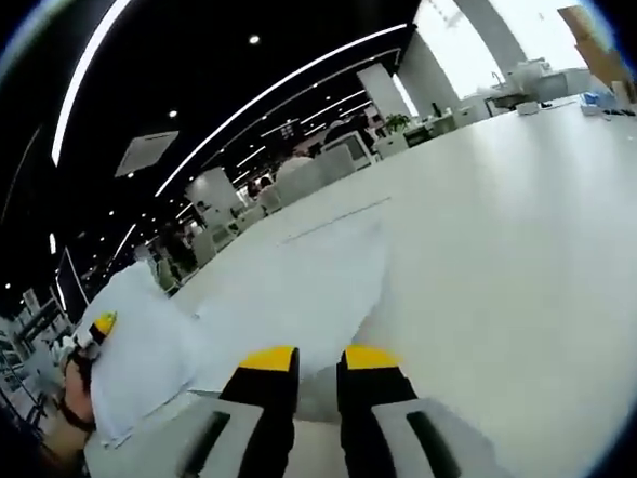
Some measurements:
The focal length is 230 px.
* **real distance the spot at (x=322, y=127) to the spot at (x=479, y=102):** 12.4 ft
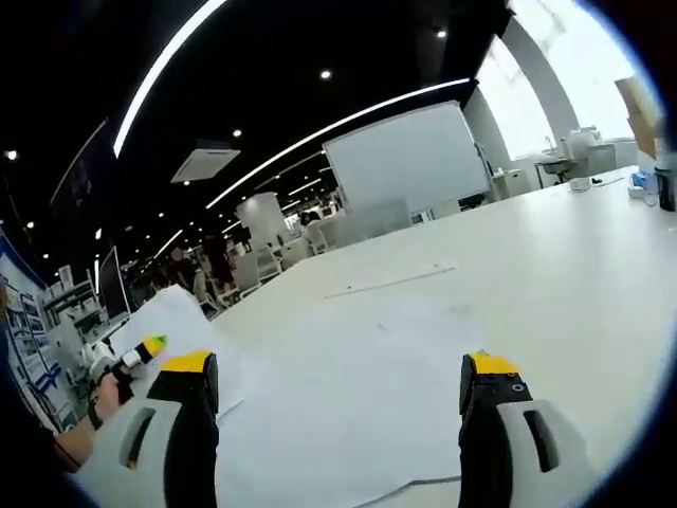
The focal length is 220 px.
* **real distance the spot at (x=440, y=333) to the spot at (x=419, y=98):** 17.1 ft
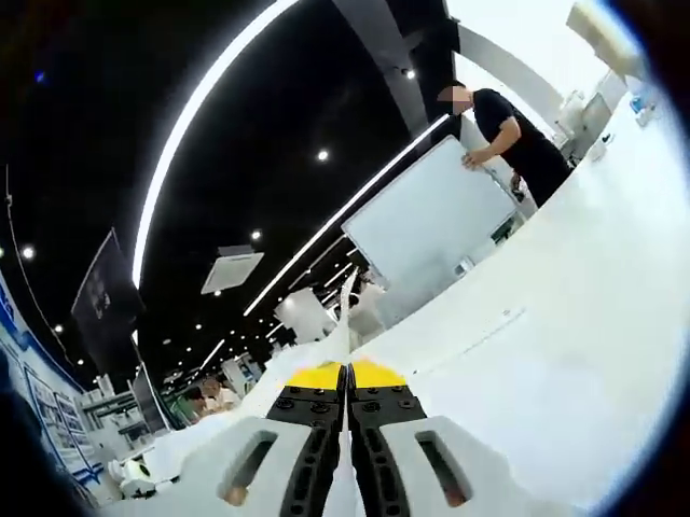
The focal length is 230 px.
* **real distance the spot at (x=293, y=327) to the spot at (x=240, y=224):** 11.1 ft
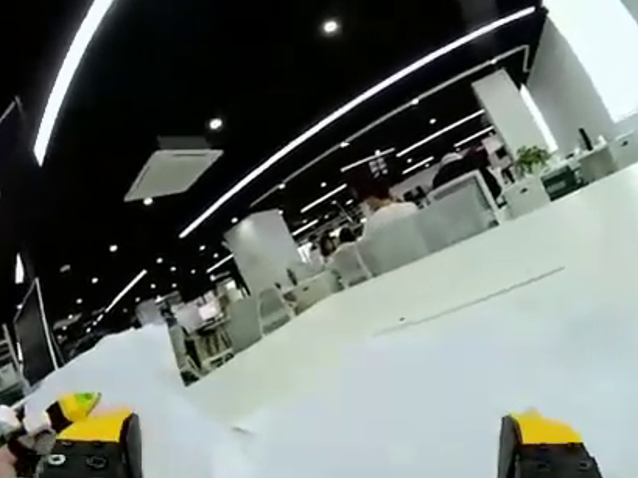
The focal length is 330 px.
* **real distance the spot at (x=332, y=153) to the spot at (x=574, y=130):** 13.9 ft
